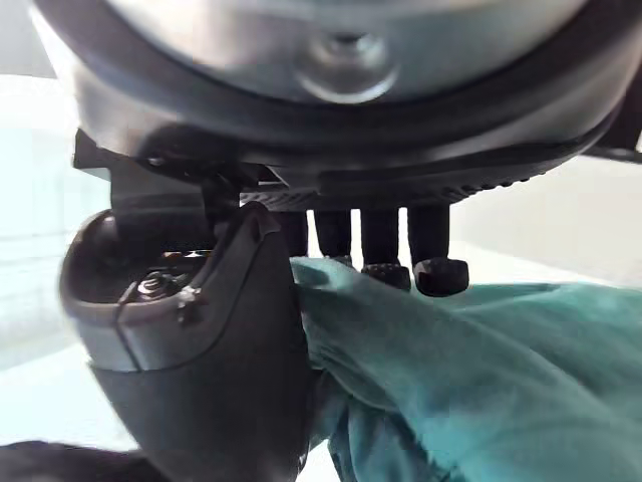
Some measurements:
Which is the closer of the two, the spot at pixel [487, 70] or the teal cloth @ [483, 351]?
The spot at pixel [487, 70]

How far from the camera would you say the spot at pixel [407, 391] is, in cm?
About 8.3 cm

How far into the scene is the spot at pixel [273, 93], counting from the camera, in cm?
About 5.1 cm

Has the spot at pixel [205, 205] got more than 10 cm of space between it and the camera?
No

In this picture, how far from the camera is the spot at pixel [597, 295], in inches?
About 4.4 in

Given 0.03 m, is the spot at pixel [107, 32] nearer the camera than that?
No

